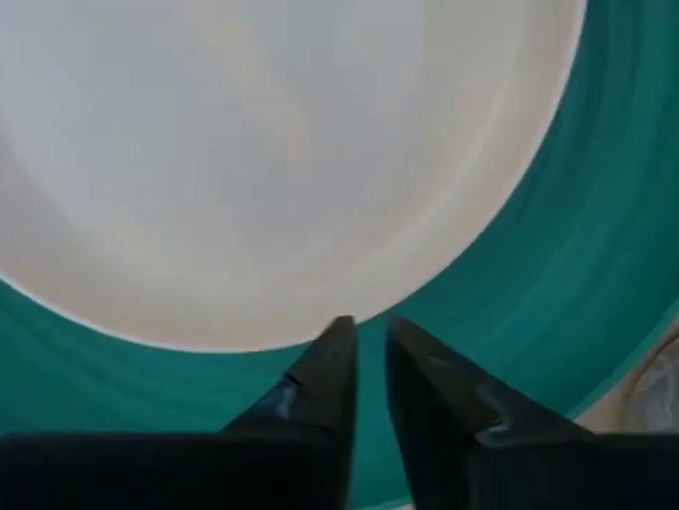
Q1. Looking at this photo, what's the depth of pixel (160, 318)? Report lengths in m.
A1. Around 0.142 m.

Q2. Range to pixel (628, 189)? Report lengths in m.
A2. Around 0.130 m.

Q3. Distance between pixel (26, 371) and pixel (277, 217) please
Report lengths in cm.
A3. Around 10.1 cm.

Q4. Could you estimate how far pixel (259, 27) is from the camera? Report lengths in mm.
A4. Around 134 mm.

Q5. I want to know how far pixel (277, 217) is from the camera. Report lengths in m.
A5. Around 0.146 m.

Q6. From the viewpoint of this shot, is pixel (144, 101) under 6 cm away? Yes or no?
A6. No.

